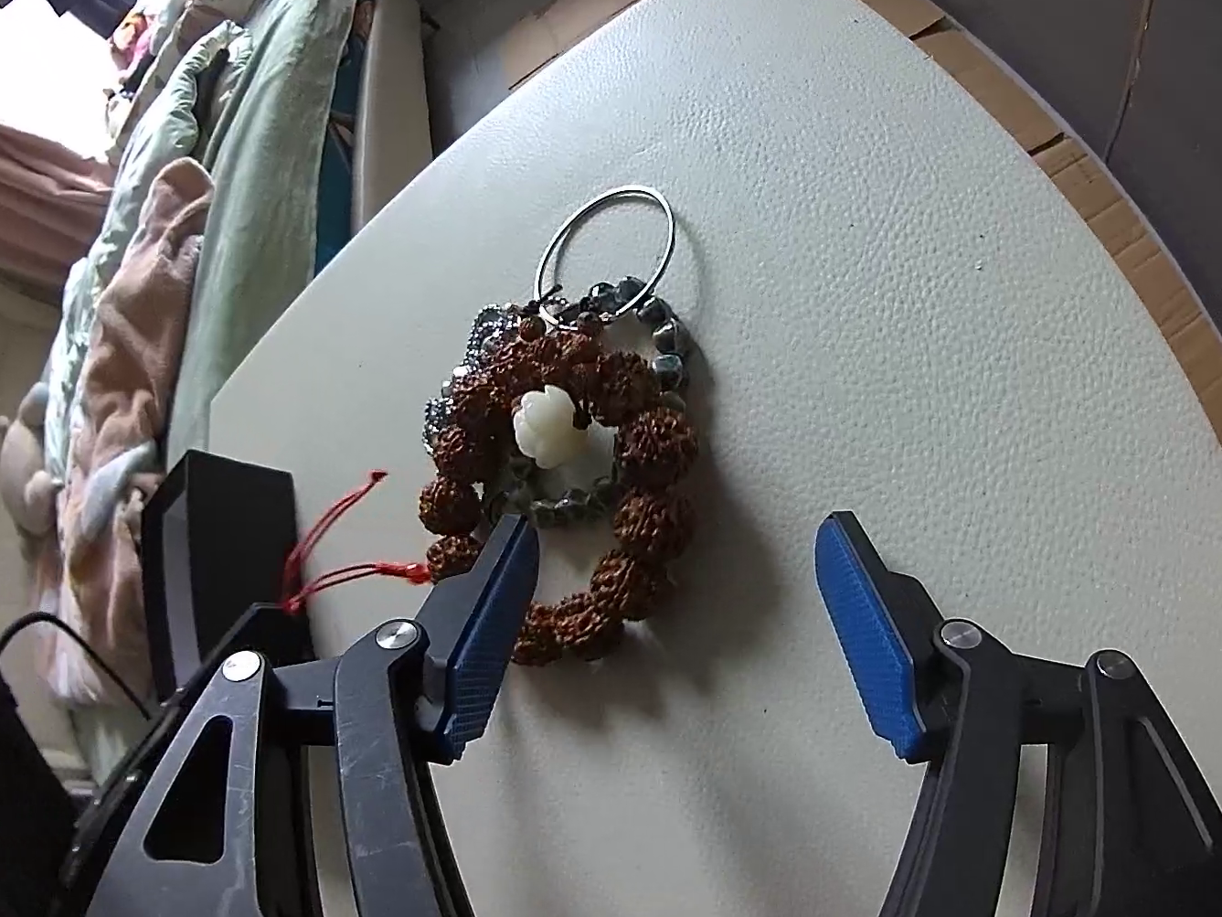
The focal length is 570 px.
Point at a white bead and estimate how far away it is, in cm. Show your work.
Position in the image: (550, 439)
Edge pixels: (531, 391), (562, 463)
Size in pixels = √((562 − 531)² + (463 − 391)²) = 78 px
Real size ≈ 1.9 cm
Distance = focal length × real size / size in pixels = 570 × 1.9 / 78 = 13.9 cm
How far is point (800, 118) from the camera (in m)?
0.15
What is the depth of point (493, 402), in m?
0.15
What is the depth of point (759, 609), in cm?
12.3
